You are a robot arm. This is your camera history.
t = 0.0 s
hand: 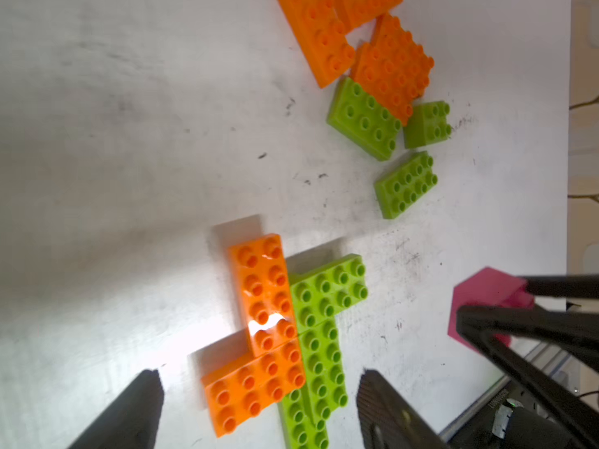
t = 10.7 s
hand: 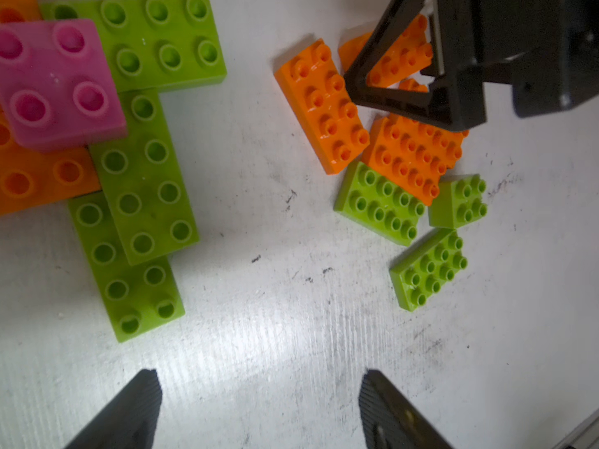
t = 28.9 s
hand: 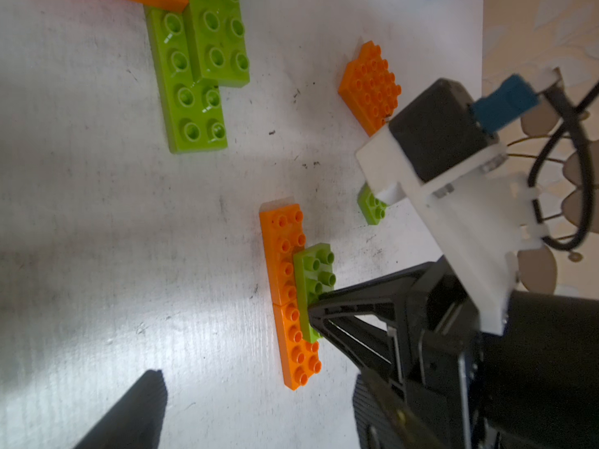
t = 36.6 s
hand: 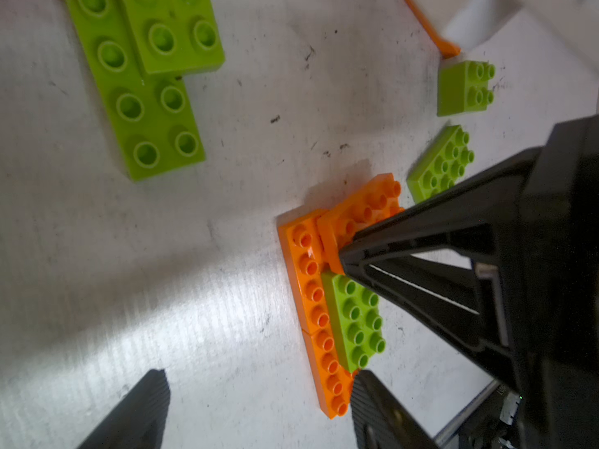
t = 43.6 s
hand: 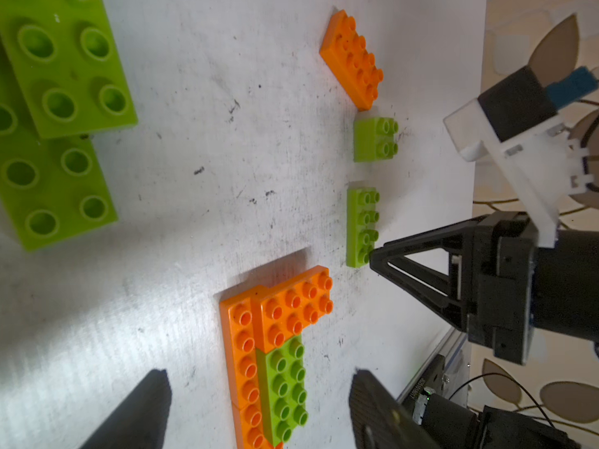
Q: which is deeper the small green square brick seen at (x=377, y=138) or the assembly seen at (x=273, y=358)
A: small green square brick
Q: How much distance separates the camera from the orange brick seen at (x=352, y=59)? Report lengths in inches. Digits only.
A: 8.0
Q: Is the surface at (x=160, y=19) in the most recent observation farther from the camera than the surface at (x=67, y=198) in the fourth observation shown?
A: yes
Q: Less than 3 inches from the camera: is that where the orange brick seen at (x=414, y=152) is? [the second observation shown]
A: no
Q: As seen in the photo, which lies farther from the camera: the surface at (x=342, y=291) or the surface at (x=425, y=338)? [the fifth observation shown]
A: surface at (x=425, y=338)
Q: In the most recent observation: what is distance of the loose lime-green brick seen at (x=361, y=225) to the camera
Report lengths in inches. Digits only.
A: 9.5
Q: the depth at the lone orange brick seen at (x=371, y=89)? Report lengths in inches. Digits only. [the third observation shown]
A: 10.6
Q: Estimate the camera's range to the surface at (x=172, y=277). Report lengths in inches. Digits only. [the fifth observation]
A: 5.1
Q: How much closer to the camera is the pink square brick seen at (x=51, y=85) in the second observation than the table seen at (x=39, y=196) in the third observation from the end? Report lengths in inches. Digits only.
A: 1.1
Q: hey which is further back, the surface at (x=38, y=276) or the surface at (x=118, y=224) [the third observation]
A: surface at (x=118, y=224)
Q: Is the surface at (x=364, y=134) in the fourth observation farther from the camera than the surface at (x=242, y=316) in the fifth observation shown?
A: yes
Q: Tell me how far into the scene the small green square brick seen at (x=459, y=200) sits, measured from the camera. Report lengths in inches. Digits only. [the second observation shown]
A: 8.4
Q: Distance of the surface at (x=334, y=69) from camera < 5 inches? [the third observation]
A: no
